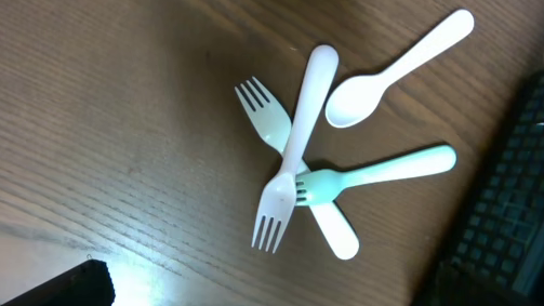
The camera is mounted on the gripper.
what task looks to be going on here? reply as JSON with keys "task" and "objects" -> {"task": "picking up plastic cutlery from a table", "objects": ["forks", "spoon"]}
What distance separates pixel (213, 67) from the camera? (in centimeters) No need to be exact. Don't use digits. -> Twenty-six centimetres
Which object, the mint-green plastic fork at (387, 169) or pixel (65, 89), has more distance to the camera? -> The mint-green plastic fork at (387, 169)
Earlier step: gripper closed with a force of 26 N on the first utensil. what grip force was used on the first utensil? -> The gripper closed on it with 26 N.
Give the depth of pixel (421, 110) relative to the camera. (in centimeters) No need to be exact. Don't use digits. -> Thirty centimetres
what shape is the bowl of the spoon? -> Rounded oval
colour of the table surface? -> Brown
